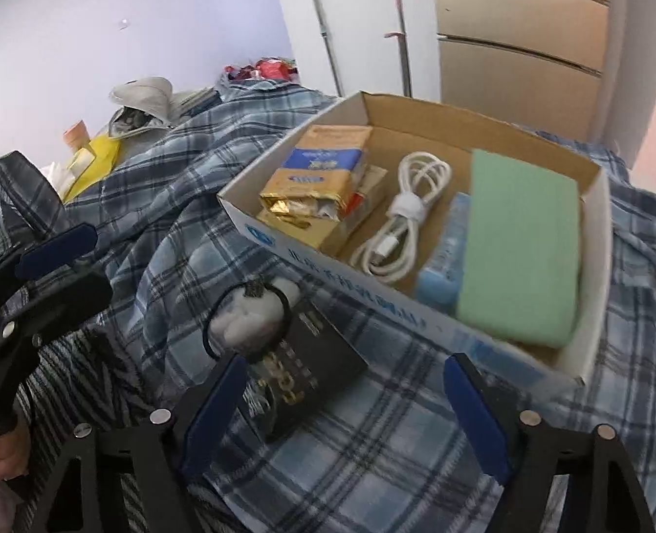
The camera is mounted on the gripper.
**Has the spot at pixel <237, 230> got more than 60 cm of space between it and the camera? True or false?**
False

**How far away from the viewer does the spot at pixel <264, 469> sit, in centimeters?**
12.7 cm

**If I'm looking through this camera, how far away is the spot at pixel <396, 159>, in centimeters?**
24.5 cm

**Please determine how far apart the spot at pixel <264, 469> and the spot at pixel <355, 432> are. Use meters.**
0.052 m

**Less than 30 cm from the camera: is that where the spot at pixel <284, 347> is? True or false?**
True

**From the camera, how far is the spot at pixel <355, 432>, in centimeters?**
13.2 cm

